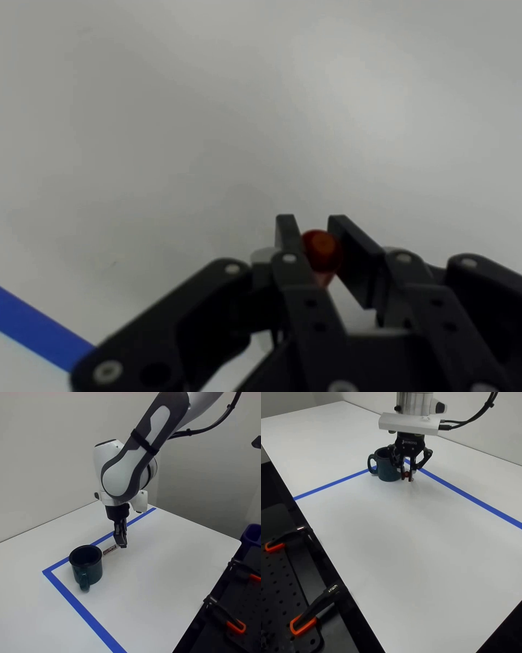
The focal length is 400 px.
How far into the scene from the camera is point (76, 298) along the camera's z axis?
22.4cm

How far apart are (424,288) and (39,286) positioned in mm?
205

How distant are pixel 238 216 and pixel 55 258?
10.5 centimetres

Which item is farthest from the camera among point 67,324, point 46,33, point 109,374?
point 67,324

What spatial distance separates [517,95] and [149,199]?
0.211 m

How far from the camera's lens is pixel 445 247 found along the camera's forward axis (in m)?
0.242

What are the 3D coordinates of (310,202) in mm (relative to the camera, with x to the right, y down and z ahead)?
(28, 4, 228)

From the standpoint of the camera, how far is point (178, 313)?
0.324 feet

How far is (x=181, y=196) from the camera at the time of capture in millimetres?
219

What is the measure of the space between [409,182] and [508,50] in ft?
0.283

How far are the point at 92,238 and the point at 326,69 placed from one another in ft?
0.517

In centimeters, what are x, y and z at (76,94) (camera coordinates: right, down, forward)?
(-9.6, -5.3, 20.2)

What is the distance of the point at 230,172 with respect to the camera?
0.219 m

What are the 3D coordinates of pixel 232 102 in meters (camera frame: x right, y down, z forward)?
(-0.016, -0.050, 0.212)

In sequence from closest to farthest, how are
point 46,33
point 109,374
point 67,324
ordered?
point 109,374, point 46,33, point 67,324

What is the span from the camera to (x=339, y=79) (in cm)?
21.6

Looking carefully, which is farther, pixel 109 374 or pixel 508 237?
pixel 508 237

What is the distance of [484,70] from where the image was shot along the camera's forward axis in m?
0.223

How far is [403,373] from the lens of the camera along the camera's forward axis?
8.5 centimetres

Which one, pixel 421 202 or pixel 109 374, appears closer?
pixel 109 374

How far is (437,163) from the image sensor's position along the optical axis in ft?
0.759

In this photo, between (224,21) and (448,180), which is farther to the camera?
(448,180)

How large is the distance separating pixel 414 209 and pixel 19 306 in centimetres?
23.3
